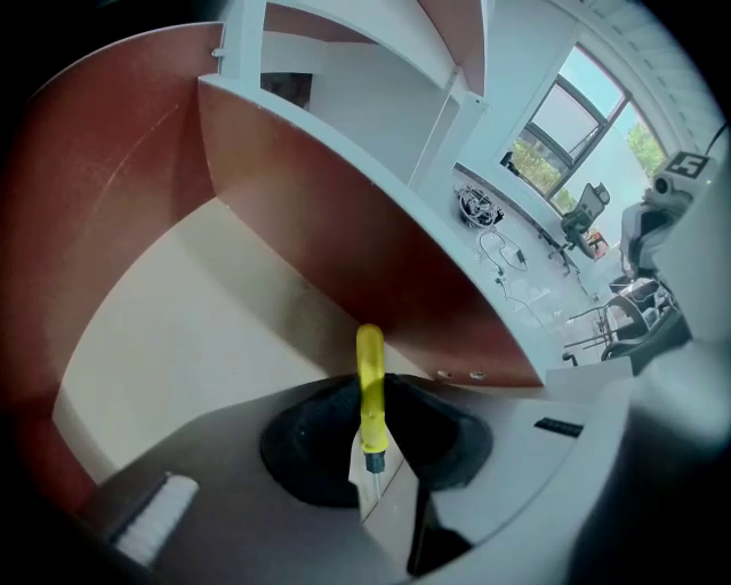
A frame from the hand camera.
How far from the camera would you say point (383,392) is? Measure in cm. Depth: 10.2 cm.
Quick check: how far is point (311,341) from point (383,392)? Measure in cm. roughly 6.4 cm
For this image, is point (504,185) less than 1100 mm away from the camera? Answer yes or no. No.
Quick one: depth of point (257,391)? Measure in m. Approximately 0.105 m.
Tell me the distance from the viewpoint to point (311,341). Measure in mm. 125 mm, roughly.
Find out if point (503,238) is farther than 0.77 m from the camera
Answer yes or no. Yes.
